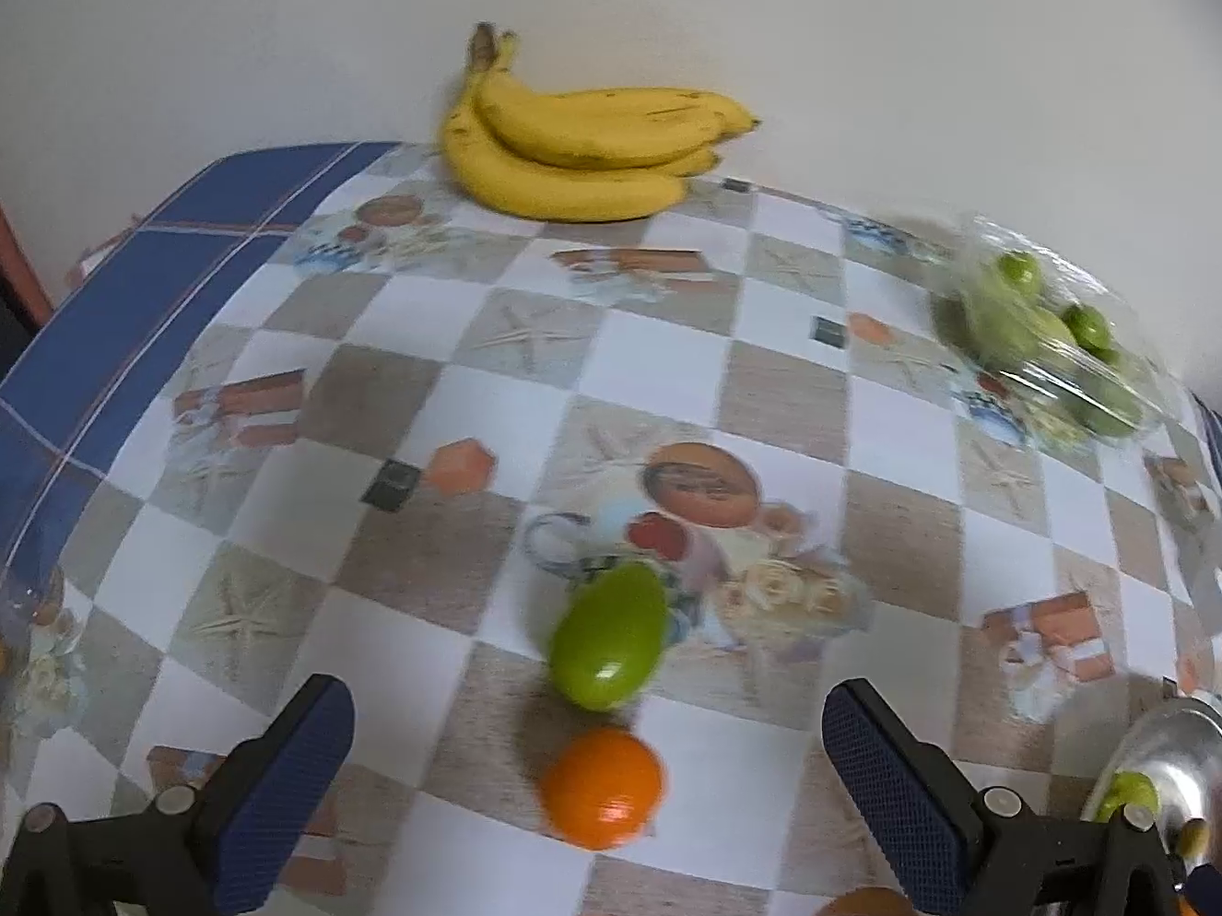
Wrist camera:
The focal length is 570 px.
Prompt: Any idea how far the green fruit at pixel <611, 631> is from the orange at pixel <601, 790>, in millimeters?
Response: Straight line: 51mm.

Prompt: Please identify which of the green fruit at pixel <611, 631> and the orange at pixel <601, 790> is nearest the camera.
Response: It looks like the orange is nearer.

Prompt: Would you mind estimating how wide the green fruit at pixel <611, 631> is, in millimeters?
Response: It's about 34mm across.

